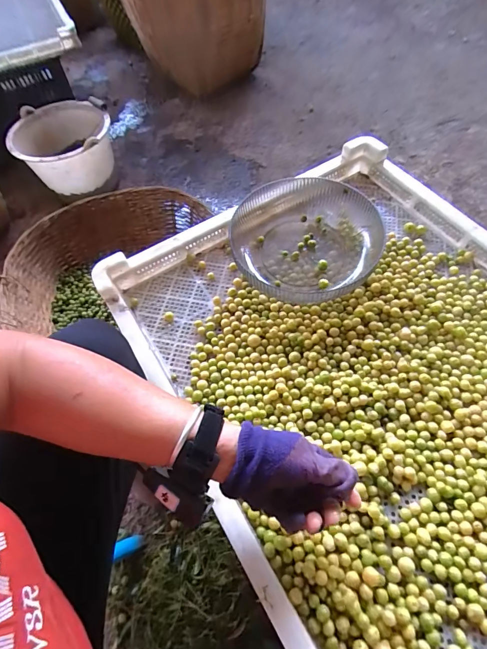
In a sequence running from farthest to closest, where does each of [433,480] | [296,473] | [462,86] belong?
[462,86] > [433,480] > [296,473]

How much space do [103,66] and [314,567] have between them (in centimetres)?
194.9

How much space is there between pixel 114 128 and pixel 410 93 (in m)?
1.172

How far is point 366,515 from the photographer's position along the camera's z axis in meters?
0.419

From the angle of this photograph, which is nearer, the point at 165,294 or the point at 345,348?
the point at 345,348

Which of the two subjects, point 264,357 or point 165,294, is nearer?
point 264,357

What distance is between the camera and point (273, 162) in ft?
4.238

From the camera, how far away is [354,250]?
61.0 cm

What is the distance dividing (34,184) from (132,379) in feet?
4.292

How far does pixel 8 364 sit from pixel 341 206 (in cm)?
57.1

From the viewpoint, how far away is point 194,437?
0.320m

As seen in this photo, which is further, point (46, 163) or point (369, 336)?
point (46, 163)

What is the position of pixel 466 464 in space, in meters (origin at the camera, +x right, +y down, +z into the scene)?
(0.282, 0.176, 0.441)

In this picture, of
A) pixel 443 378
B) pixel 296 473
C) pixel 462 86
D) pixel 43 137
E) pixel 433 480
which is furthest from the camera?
pixel 462 86

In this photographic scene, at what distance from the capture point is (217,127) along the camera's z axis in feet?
4.527

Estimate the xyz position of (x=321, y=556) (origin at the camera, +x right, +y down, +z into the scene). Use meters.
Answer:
(0.086, 0.257, 0.387)

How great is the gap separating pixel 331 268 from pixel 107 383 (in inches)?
16.53

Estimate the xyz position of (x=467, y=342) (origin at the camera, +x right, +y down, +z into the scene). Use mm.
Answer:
(331, 27, 519)

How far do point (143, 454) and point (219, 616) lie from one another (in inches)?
18.63

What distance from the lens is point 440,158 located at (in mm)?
1204

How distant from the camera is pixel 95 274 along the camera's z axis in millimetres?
561

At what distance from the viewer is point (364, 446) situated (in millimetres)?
456

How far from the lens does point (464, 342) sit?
519 mm
